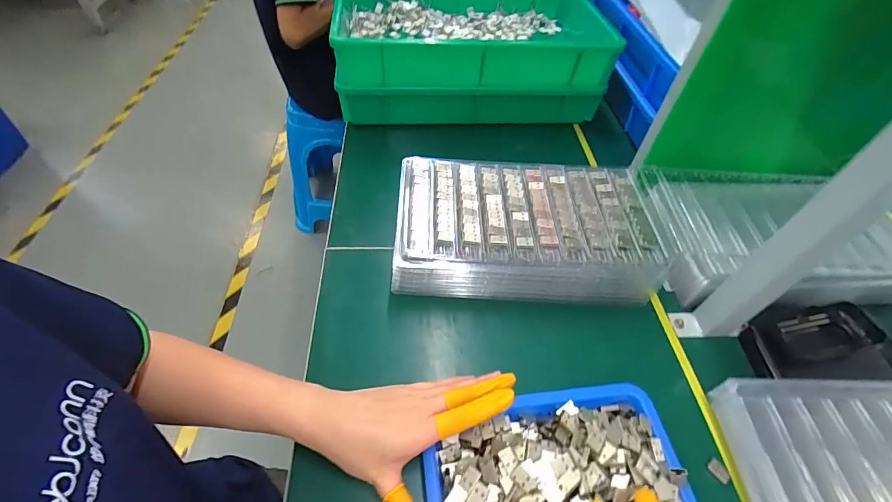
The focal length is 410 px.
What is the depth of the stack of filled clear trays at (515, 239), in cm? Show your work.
Endpoints: (394, 239), (672, 253)
Actual span ≈ 33.8 cm
Span in pixels = sqrt((672 - 394)^2 + (253 - 239)^2) = 278 px
Depth = focal length * actual span / span in pixels = 410 * 33.8 / 278 = 49.8 cm
